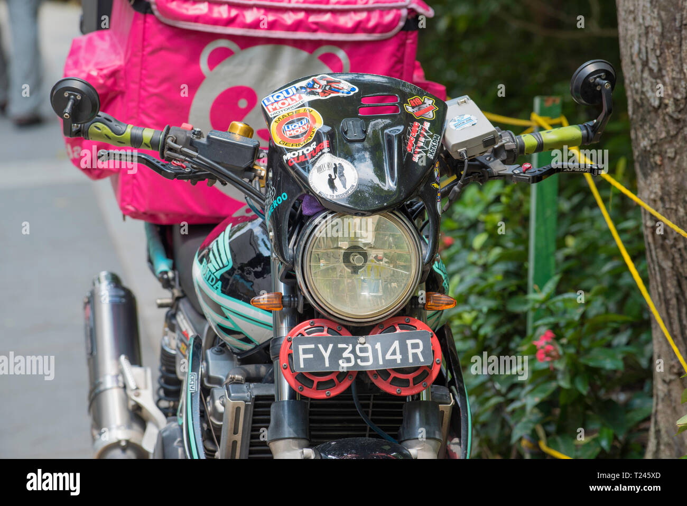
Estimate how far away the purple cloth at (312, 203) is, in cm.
318.4
